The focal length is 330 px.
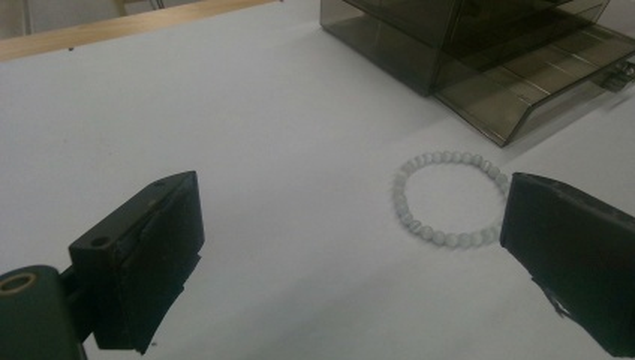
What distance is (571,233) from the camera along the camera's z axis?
73 millimetres

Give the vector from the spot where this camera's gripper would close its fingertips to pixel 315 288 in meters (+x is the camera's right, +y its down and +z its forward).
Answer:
(-0.011, 0.037, 0.020)

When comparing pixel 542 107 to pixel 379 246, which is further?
pixel 542 107

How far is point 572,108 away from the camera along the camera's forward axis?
0.223m

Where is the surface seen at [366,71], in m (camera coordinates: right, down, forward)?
(0.038, -0.084, 0.252)

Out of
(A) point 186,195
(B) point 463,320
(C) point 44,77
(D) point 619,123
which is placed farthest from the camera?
(C) point 44,77

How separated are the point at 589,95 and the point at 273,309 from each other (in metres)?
0.250

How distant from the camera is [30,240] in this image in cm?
14.6

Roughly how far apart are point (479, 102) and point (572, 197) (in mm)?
143

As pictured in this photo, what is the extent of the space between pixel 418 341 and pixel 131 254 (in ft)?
0.343

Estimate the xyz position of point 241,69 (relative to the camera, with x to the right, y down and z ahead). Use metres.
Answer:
(-0.059, -0.085, 0.251)

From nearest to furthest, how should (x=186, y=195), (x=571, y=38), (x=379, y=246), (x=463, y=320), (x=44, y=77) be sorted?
(x=186, y=195)
(x=463, y=320)
(x=379, y=246)
(x=44, y=77)
(x=571, y=38)

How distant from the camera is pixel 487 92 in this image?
193 millimetres

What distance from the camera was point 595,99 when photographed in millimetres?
233

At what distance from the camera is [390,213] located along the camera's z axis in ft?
0.526

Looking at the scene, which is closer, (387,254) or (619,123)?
(387,254)

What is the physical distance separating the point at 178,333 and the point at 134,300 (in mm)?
69

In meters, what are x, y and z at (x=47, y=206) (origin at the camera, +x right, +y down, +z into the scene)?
(-0.134, 0.013, 0.159)

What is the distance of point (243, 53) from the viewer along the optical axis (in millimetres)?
268

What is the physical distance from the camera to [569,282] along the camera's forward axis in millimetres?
74

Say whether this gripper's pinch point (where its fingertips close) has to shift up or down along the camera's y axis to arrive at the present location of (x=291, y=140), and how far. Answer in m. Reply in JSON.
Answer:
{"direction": "up", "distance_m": 0.031}

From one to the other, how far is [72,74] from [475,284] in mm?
299

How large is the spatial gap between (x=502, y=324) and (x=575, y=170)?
0.373 feet

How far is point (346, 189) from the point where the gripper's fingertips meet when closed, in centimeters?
5.7

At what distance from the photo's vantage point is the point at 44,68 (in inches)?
9.72

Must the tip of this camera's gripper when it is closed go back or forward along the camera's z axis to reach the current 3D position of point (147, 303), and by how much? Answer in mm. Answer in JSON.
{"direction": "back", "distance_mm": 47}

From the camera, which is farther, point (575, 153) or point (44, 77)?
point (44, 77)
